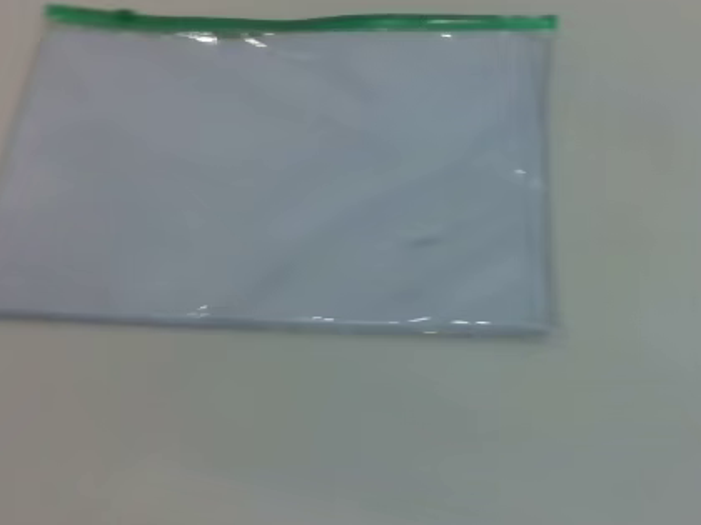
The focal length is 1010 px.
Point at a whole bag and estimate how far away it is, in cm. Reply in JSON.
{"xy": [269, 169], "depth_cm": 59.5}
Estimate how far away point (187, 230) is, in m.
0.568
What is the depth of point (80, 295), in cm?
54.2
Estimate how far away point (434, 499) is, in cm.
49.7
